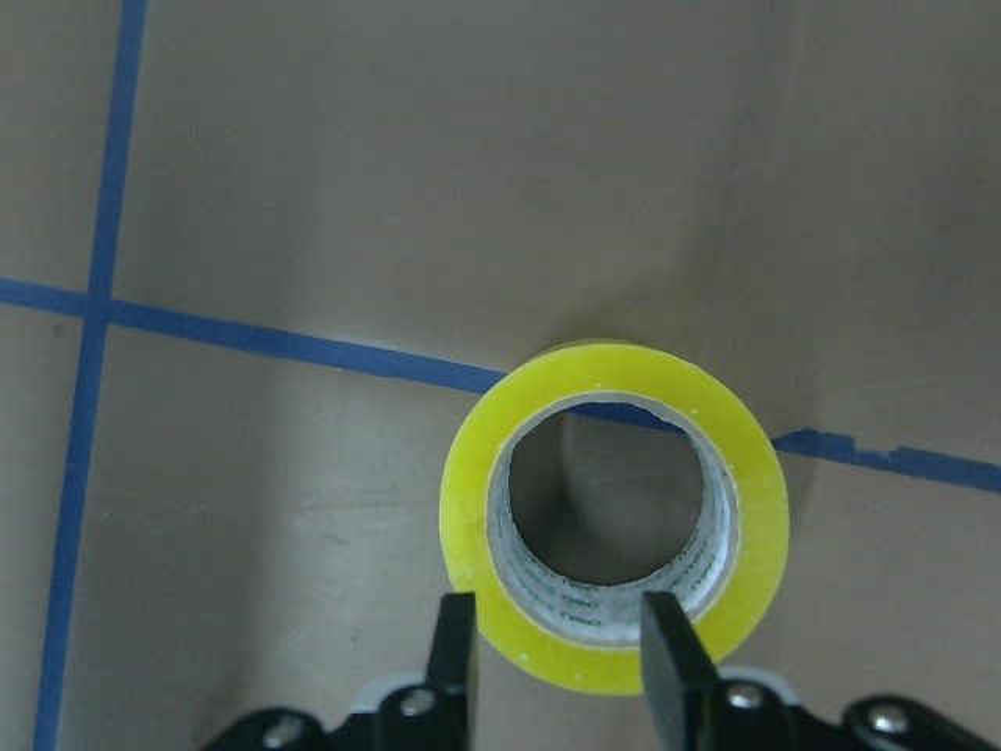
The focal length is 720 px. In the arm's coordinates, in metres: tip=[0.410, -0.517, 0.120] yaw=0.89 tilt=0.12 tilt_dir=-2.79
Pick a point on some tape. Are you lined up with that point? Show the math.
Tape: pixel (565, 629)
Spot straight below the gripper: (568, 518)
Error right in the picture ≈ -0.001 m
Error up in the picture ≈ -0.026 m
Picture right, in the arm's axes = (cos(yaw), sin(yaw)) = (cos(0.89), sin(0.89)) = (0.629, 0.777)
Picture up, in the arm's axes = (-sin(yaw), cos(yaw)) = (-0.777, 0.629)
Move = error right × picture right + error up × picture up = -0.001 × (0.629, 0.777) + (-0.026) × (-0.777, 0.629) = (0.020, -0.017) m
Goal = tip + move = (0.410, -0.517) + (0.020, -0.017) = (0.430, -0.534) m
Distance to move = √(0.020² + (-0.017)²) = 0.026 m
Lined up (within 0.02 m)? 0.026 ≥ 0.02, so no
